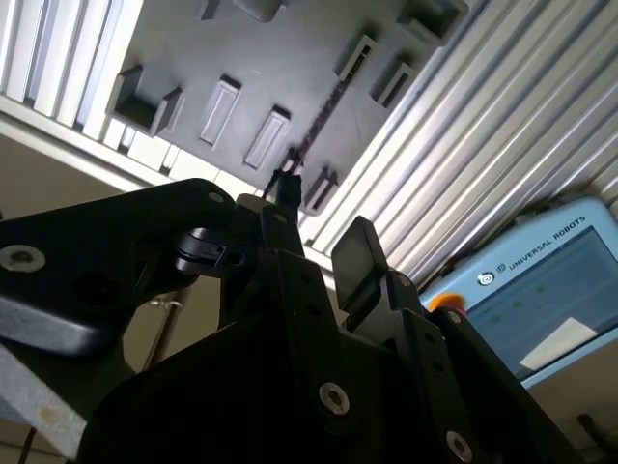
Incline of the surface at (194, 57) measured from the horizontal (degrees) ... 2
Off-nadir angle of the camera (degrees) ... 32
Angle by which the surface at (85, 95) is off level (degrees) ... 0
